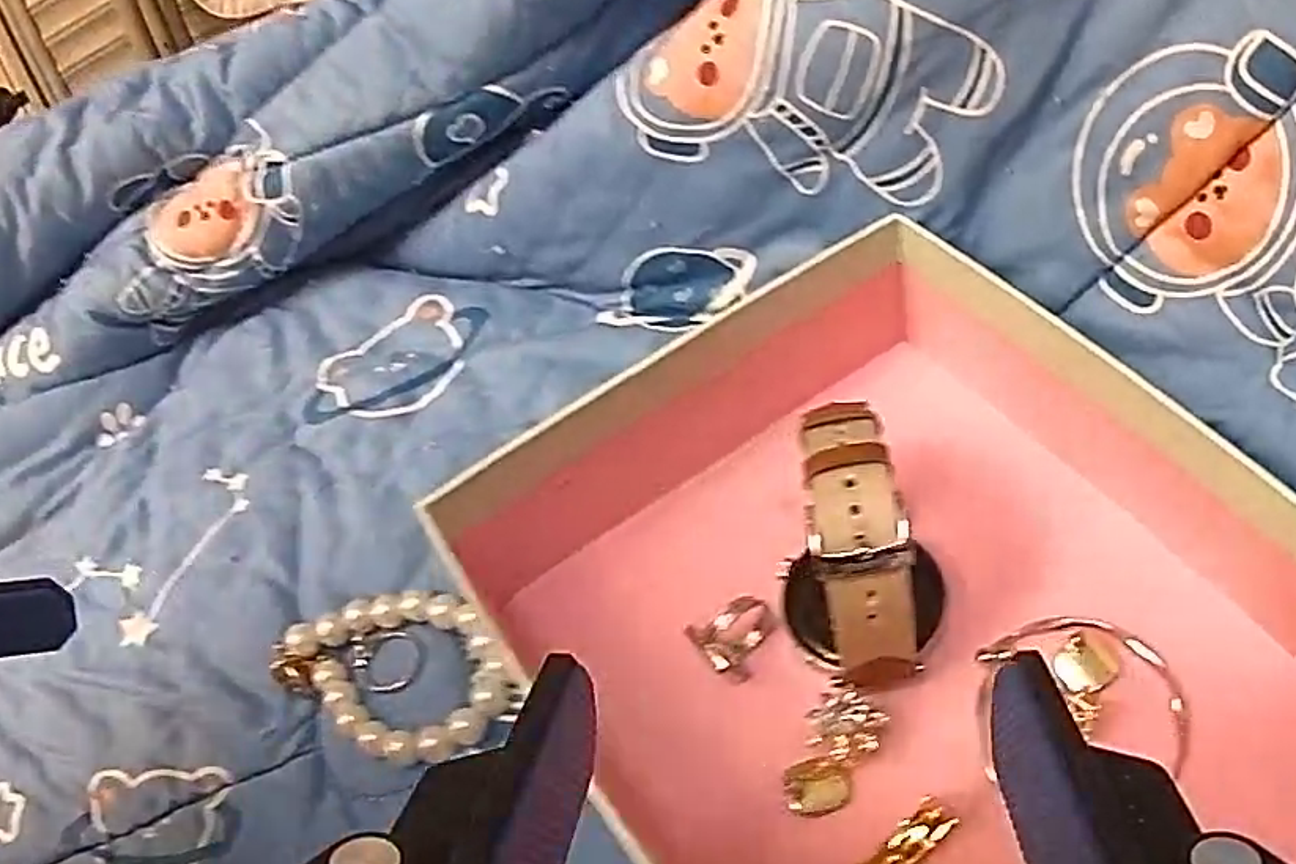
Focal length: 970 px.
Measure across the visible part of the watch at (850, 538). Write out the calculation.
Real size ~ 6.4 cm
Endpoints: (811, 409), (894, 681)
Apparent size = sqrt((894 - 811)**2 + (681 - 409)**2) = 284 px
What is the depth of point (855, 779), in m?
0.210
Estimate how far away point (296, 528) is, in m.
0.272
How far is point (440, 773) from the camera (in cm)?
9.1
